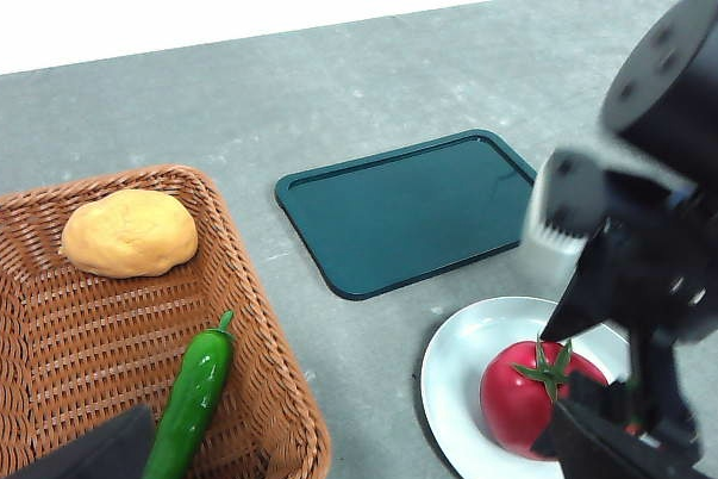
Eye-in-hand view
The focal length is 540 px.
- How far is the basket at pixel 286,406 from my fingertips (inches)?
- 8.5 inches
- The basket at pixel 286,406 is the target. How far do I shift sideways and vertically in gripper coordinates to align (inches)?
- left: 1.7 inches; down: 4.4 inches
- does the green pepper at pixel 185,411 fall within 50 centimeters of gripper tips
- yes
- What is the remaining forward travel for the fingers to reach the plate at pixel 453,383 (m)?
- 0.253 meters
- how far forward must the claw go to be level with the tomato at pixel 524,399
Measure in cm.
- 19.4 centimeters
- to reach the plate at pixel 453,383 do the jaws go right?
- yes
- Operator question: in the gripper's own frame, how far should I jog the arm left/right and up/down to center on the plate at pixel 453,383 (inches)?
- right: 2.9 inches; down: 5.5 inches
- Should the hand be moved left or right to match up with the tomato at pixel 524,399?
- right
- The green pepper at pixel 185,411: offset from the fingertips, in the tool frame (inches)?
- left: 4.2 inches; down: 4.7 inches; forward: 7.2 inches
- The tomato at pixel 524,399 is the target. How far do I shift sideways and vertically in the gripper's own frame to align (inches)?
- right: 4.2 inches; down: 4.6 inches
